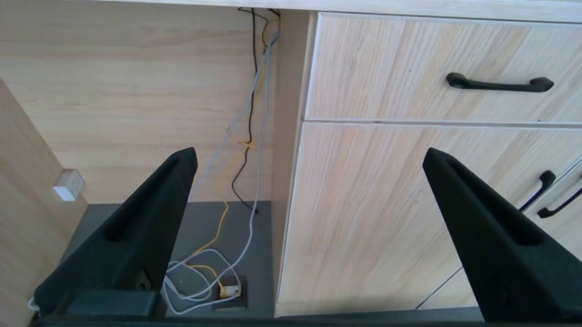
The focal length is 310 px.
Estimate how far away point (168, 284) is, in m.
1.05
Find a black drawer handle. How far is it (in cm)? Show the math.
Pixel: (499, 84)
Edges: (445, 80), (553, 85)
Size in the image = sqrt((553 - 445)**2 + (85 - 80)**2) = 108 px
Physical size ~ 12.2 cm
Depth = focal length * physical size / size in the image = 310 * 12.2 / 108 = 35.0 cm
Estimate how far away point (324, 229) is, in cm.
55.0
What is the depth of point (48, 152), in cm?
100.0
